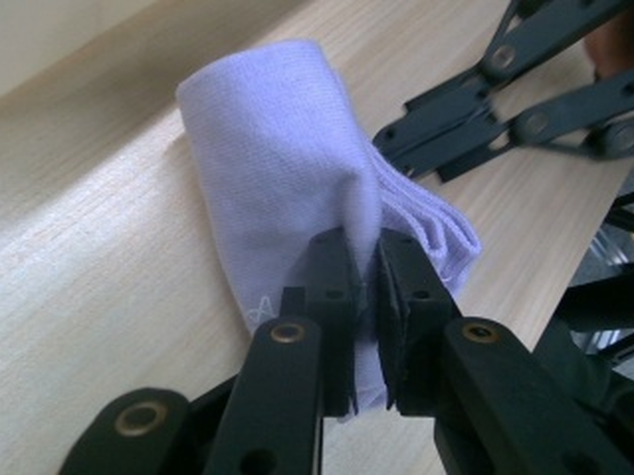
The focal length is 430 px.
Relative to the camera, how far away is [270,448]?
0.160 ft

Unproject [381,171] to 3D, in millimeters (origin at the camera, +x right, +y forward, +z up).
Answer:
(15, 102, 16)

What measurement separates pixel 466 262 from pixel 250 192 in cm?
5.6

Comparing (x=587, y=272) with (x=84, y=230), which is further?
(x=587, y=272)

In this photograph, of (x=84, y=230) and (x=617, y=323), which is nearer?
(x=84, y=230)

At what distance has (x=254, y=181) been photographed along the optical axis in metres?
0.08

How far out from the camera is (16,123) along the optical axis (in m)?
0.11

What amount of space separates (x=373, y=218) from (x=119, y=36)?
0.307 feet

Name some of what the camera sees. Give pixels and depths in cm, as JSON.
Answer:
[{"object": "sock", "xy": [286, 169], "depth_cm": 8.3}]

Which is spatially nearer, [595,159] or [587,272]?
[595,159]

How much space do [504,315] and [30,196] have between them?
0.545 feet

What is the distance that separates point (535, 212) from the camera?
7.43 inches

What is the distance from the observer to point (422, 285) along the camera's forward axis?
0.08 metres

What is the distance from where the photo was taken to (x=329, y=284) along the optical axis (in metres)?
0.07

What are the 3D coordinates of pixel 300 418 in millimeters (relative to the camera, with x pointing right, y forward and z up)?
(-2, 52, -22)

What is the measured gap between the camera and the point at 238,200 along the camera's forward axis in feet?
0.29

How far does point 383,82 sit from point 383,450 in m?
0.13

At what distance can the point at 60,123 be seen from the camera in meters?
0.11
